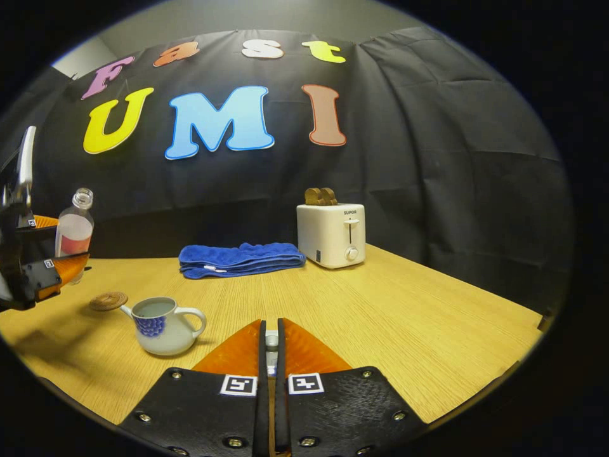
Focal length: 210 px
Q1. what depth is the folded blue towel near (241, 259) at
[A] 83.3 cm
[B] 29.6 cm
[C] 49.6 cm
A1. [C] 49.6 cm

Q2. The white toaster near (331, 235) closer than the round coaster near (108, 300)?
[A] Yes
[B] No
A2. [B] No

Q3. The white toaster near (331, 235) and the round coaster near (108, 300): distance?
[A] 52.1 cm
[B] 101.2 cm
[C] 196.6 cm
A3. [A] 52.1 cm

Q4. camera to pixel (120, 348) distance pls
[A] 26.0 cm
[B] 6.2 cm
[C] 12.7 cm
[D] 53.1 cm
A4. [C] 12.7 cm

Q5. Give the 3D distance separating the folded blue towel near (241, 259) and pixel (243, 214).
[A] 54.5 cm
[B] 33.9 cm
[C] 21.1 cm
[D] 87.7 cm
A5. [C] 21.1 cm

